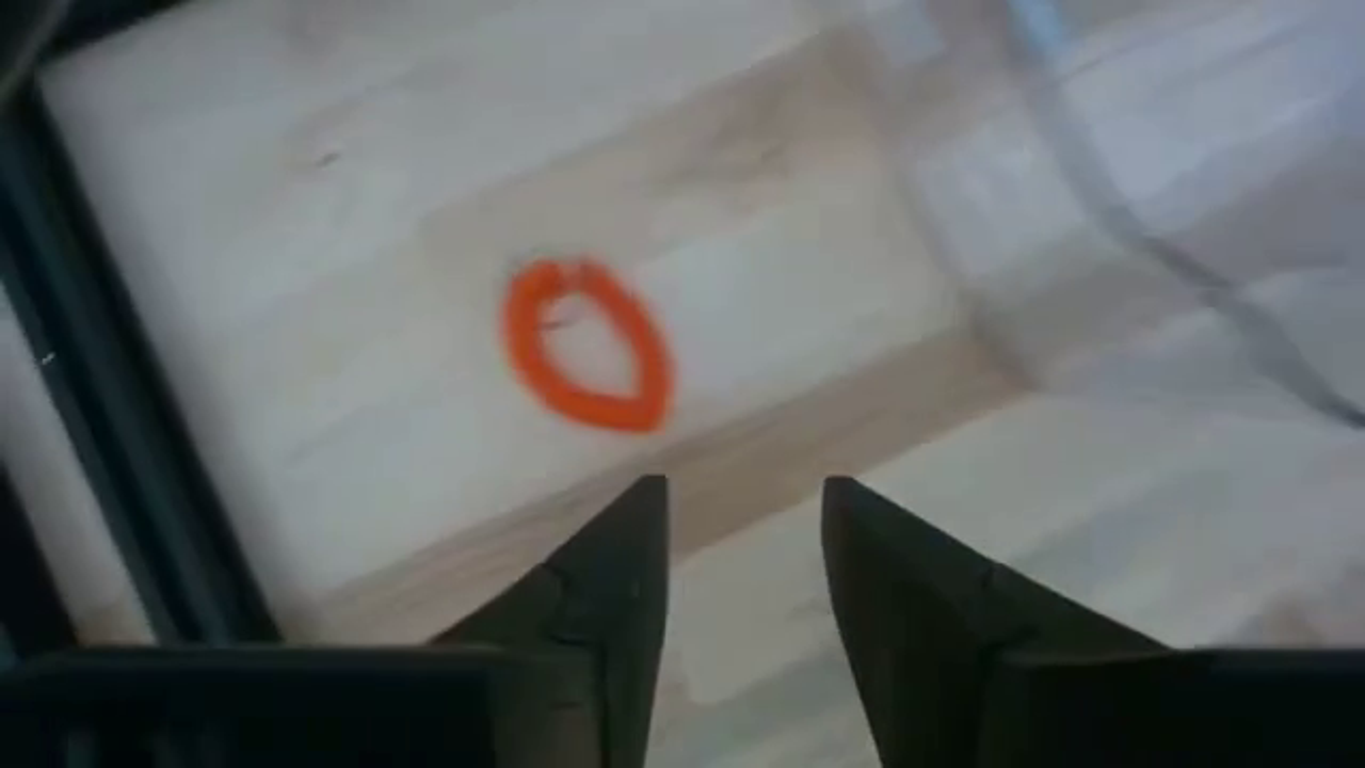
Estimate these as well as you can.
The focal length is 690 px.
Operator: 1 inch wide hole, the orange-red spring keychain pass or not
True or false?
Robot: false
Operator: What's the biggest dimension of the orange-red spring keychain? Roughly is fine.
Robot: I'd guess 3 inches.
Operator: What is the depth value of the orange-red spring keychain? Roughly is fine.
Robot: That's 9 inches.
